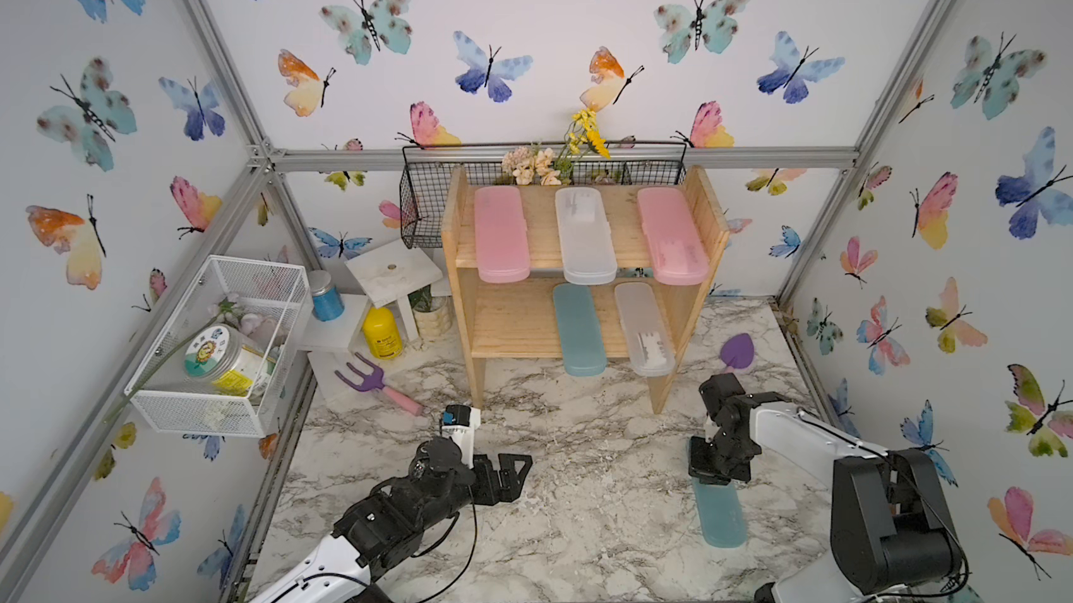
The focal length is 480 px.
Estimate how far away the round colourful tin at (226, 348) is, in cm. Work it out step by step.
Actual size ≈ 6.8 cm
Endpoints: (226, 324), (226, 372)
Size in the image = 372 - 324 = 48 px
Depth = focal length × actual size / size in the image = 480 × 6.8 / 48 = 68.0 cm
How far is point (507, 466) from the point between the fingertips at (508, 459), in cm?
9.9
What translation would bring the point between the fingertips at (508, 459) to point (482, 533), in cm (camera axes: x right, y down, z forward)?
-5.3, 15.5, 8.7
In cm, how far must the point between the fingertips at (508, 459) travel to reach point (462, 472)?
19.1
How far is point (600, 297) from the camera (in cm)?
94.3
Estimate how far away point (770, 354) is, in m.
1.130
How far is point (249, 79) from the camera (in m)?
0.862
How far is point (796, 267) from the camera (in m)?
1.180
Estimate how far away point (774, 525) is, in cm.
87.7
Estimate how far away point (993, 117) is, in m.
0.694
